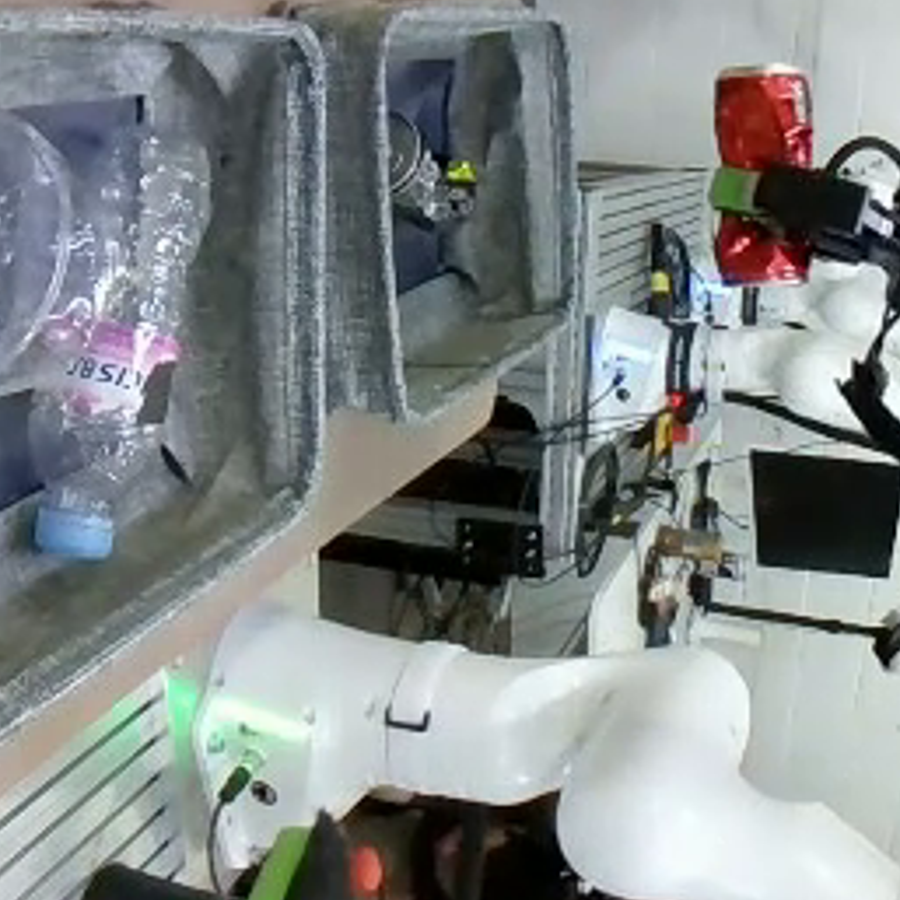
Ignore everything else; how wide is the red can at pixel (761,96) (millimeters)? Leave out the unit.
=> 53
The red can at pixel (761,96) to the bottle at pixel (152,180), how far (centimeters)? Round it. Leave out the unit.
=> 33
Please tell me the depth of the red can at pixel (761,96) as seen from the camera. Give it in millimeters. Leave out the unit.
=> 668
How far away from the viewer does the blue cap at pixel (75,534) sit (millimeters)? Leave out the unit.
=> 466
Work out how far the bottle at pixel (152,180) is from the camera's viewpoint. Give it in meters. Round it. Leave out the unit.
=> 0.50
